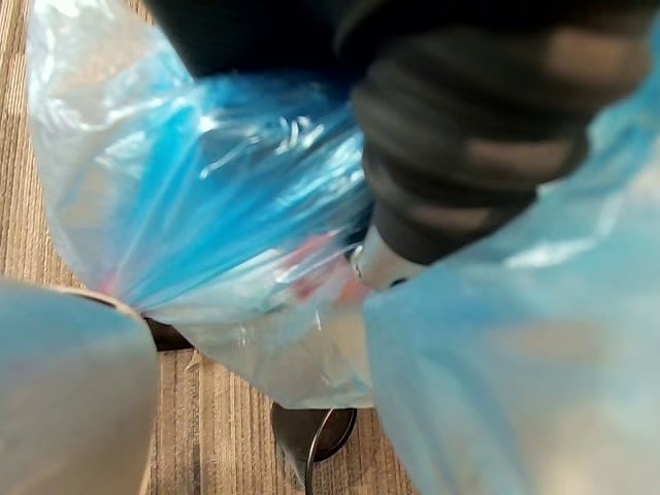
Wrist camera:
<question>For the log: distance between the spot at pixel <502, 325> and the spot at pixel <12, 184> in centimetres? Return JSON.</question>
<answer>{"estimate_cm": 72.0}</answer>
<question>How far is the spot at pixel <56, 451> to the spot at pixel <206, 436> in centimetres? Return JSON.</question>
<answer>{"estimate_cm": 50.2}</answer>
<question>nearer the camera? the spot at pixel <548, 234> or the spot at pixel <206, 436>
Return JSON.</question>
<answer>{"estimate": "spot at pixel <548, 234>"}</answer>
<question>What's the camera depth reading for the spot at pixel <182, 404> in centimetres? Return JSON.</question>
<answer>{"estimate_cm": 52.3}</answer>
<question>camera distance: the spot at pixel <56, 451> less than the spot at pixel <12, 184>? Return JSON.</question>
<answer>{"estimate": true}</answer>
